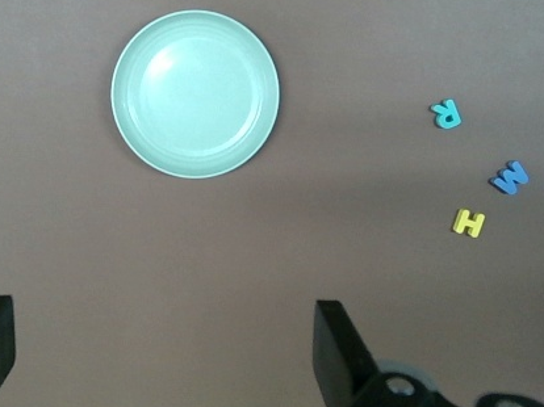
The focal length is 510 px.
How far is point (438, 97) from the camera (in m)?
0.628
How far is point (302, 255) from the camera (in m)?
0.653
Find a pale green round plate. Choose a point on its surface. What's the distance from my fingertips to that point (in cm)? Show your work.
Where the fingertips would meet: pixel (165, 325), depth ~ 16.4 cm
Pale green round plate: pixel (195, 95), depth ~ 62.4 cm
Ahead = object depth - fingertip depth = 62.4 - 16.4 = 46.0 cm
Right of the fingertips ~ 0.8 cm
Down from the fingertips ~ -10.8 cm
Straight-line distance = sqrt(ahead**2 + right**2 + down**2) = sqrt(46.0**2 + 0.8**2 + (-10.8)**2) = 47.3 cm
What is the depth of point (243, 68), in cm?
61.8
